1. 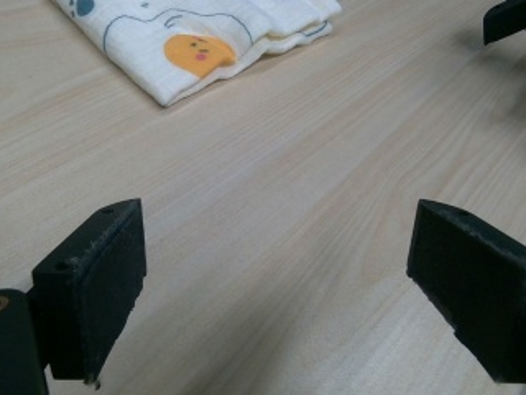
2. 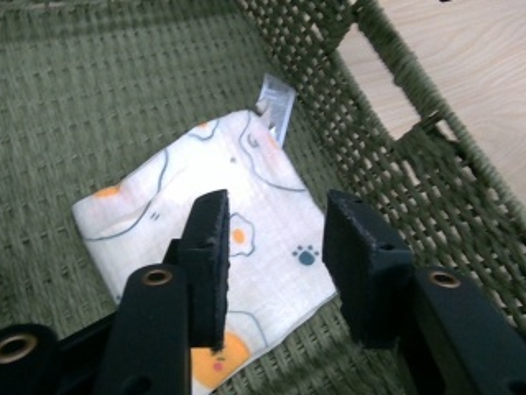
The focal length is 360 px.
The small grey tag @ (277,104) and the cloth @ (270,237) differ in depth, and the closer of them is the cloth.
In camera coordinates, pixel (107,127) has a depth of 0.263m.
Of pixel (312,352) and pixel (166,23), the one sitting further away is pixel (166,23).
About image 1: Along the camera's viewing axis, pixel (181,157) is 0.160m out.
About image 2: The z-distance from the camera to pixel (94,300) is 0.216m.
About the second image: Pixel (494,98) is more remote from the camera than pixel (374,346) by 0.332m.
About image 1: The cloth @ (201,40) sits 0.188m from the camera.
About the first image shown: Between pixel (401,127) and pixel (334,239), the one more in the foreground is pixel (334,239).
